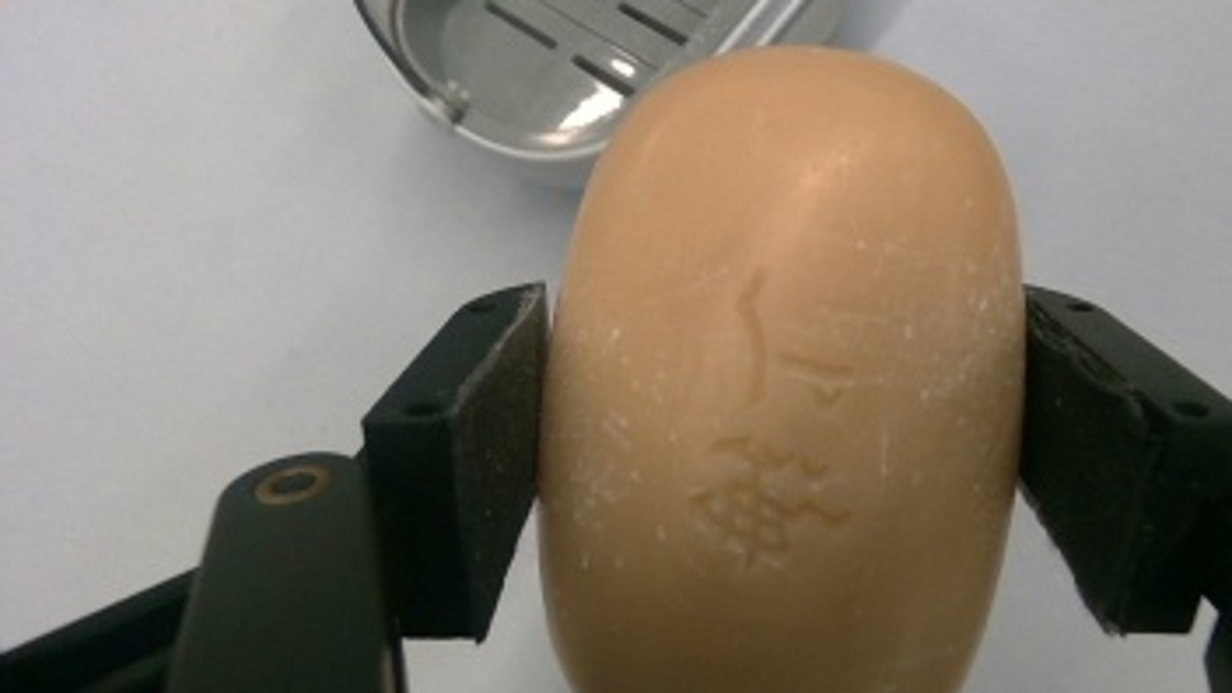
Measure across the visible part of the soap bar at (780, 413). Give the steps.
Actual size ≈ 5.7 cm
Edges: (548, 397), (1016, 430)
Size in pixels = √((1016 - 548)² + (430 - 397)²) = 469 px
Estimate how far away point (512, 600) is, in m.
0.196
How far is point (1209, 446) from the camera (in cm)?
7.2
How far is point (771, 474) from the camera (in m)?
0.080
